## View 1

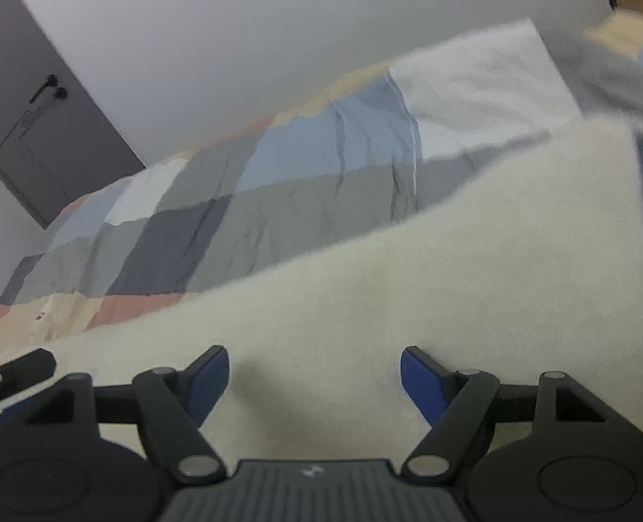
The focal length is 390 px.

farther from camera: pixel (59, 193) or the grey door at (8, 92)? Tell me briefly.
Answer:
Pixel (59, 193).
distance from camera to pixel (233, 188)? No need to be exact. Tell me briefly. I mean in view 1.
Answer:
Approximately 0.51 m.
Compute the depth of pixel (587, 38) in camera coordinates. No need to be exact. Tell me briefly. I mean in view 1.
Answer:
Estimated at 0.27 m.
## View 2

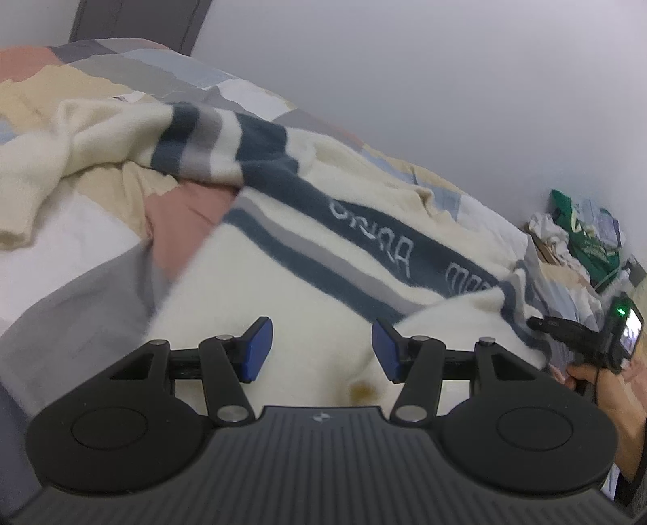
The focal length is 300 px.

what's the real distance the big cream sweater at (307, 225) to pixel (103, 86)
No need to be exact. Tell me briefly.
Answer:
They're about 0.48 m apart.
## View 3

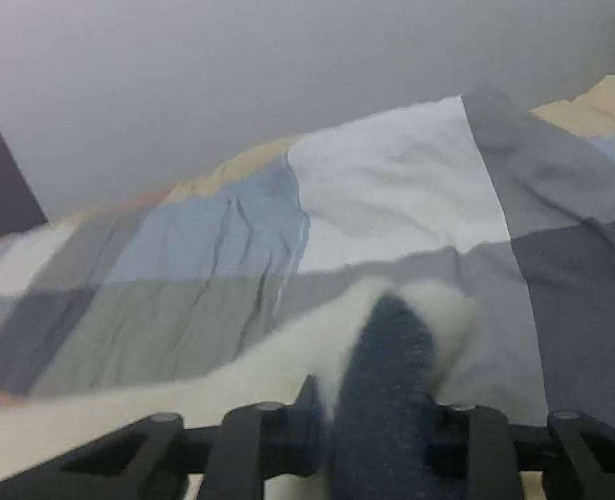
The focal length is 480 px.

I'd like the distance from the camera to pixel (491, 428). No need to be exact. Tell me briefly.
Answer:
Somewhere near 0.08 m.
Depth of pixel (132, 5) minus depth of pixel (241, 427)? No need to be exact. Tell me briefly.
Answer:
Something like 0.87 m.
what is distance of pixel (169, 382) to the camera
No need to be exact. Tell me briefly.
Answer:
Maybe 0.33 m.
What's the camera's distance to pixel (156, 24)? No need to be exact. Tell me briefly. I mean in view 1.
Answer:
It's roughly 0.94 m from the lens.
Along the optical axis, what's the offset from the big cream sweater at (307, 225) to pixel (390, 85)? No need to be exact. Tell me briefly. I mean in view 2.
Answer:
The gap is 0.68 m.
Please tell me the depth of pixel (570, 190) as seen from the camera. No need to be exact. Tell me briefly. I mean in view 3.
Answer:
Depth: 0.28 m.
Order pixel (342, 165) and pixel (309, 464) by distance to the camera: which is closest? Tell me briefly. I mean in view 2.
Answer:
It looks like pixel (309, 464) is nearer.
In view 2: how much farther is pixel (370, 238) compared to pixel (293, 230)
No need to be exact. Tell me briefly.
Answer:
0.06 m farther.
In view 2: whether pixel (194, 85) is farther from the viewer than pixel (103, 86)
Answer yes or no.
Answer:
Yes.
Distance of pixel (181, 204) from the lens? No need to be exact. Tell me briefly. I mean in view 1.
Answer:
Pixel (181, 204) sits about 0.57 m away.
